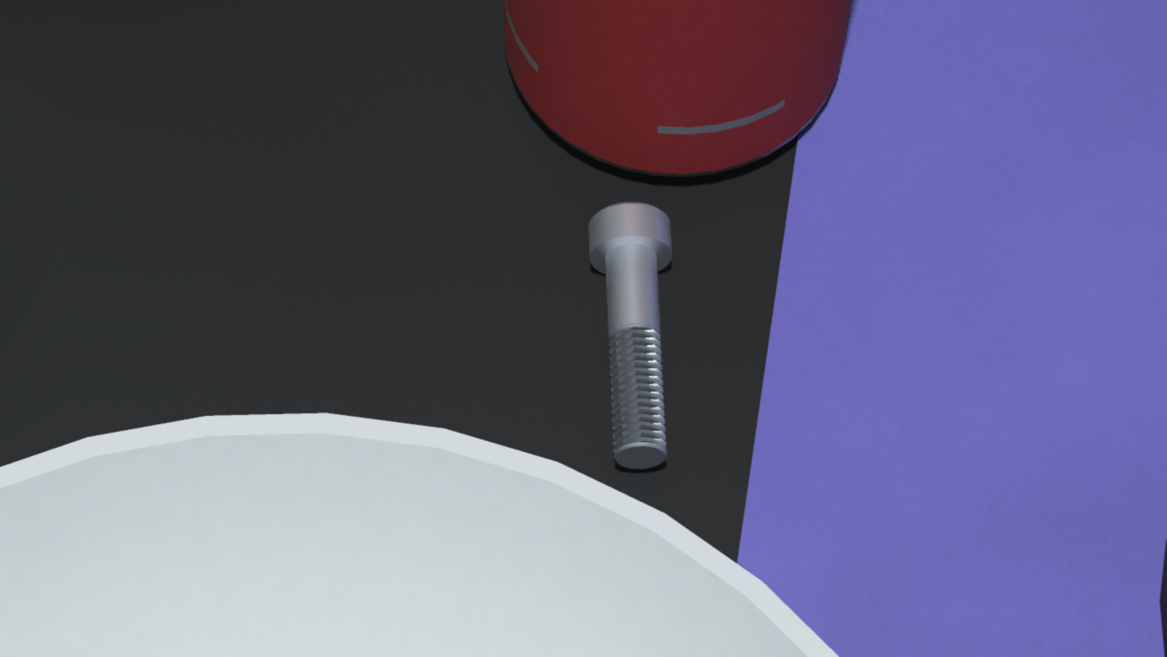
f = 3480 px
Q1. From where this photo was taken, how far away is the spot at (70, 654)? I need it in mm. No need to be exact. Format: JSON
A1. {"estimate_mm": 469}

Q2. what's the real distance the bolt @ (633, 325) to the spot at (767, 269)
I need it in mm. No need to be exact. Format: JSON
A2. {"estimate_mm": 28}

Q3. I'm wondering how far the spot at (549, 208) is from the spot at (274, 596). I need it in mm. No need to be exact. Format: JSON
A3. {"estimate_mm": 90}

